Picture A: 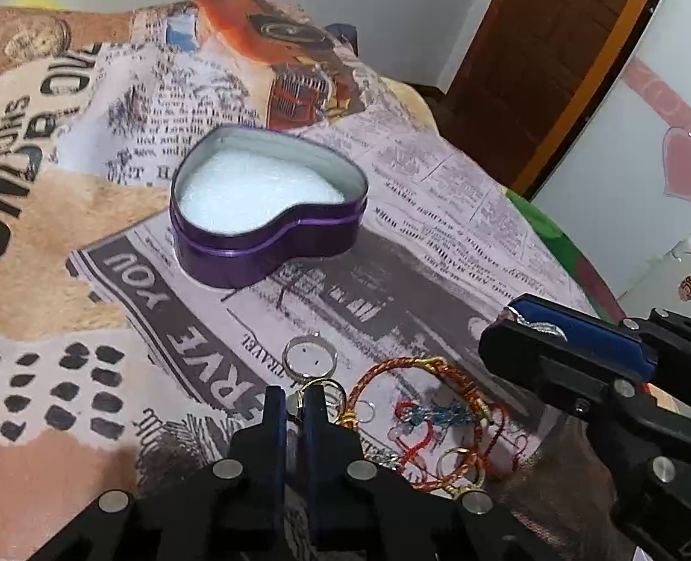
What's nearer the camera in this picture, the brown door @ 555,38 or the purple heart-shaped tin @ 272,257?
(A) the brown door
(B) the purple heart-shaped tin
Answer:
(B)
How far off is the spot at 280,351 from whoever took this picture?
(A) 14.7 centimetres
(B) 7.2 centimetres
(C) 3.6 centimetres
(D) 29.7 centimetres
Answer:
(A)
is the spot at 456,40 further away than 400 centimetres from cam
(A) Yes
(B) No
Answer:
(B)
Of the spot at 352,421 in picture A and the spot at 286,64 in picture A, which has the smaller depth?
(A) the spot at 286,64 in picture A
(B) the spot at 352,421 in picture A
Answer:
(B)
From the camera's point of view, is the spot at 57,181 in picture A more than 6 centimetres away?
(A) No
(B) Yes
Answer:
(B)
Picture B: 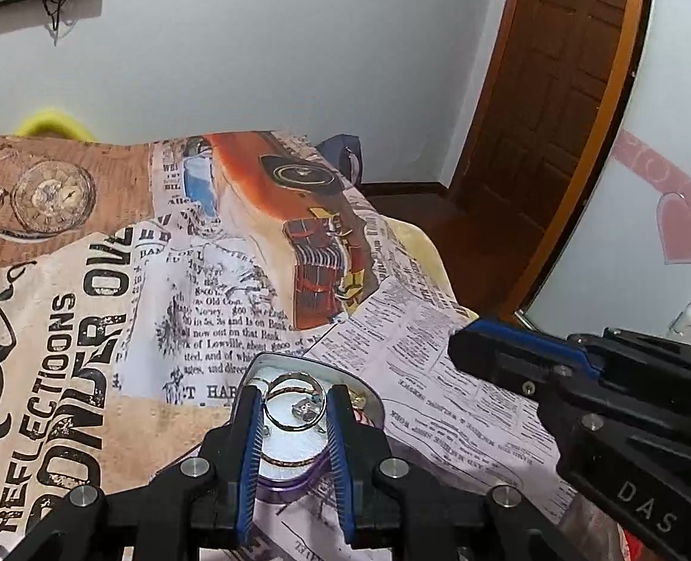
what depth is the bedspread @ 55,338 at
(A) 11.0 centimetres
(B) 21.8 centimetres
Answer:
(B)
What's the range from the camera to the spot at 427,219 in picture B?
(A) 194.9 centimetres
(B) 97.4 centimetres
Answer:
(A)
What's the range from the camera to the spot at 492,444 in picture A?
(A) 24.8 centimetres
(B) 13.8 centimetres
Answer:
(B)
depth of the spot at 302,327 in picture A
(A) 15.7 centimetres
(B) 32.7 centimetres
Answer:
(A)
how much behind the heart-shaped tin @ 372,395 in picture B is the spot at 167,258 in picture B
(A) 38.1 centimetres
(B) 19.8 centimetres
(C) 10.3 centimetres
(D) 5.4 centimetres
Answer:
(D)
